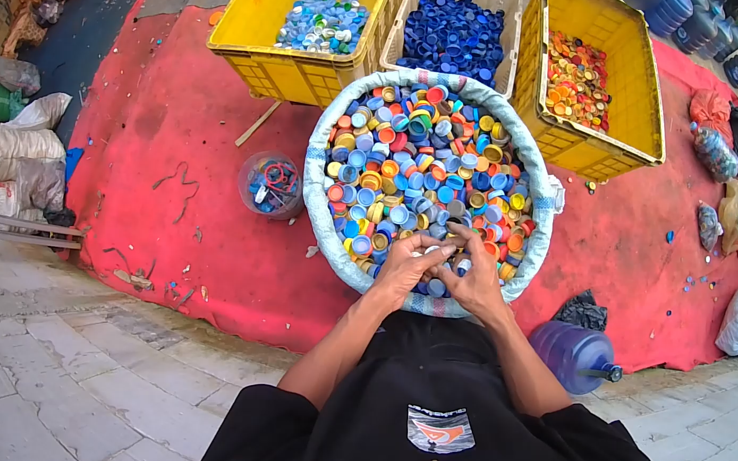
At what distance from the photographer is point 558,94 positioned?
85.8 cm

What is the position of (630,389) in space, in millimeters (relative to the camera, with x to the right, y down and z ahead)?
(1088, 718, 935)

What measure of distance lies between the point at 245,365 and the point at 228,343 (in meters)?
0.221

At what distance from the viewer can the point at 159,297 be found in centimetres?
140.8

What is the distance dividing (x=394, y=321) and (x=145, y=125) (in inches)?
66.22

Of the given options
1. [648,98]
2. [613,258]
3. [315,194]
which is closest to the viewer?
[315,194]

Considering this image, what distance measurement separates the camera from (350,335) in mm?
424

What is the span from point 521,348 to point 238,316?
4.335 ft

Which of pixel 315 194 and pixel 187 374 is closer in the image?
pixel 315 194

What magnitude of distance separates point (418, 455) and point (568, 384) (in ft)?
3.319

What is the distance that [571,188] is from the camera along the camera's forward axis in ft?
4.301

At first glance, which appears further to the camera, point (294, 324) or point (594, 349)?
point (294, 324)

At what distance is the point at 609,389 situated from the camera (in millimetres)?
995

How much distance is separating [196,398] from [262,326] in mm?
643

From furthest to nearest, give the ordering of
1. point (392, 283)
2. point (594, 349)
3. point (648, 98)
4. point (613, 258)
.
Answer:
point (613, 258)
point (594, 349)
point (648, 98)
point (392, 283)

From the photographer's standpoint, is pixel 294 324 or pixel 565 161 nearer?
pixel 565 161

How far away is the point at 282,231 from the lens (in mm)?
1405

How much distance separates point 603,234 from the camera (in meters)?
1.277

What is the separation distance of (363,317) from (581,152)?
2.457 ft

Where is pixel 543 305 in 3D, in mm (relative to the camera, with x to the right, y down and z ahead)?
(758, 343, 1265)

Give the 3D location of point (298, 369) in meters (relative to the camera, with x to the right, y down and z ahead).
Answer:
(-0.098, 0.188, 0.408)

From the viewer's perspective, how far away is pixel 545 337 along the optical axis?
3.660 ft

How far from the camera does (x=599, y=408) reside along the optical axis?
832 mm
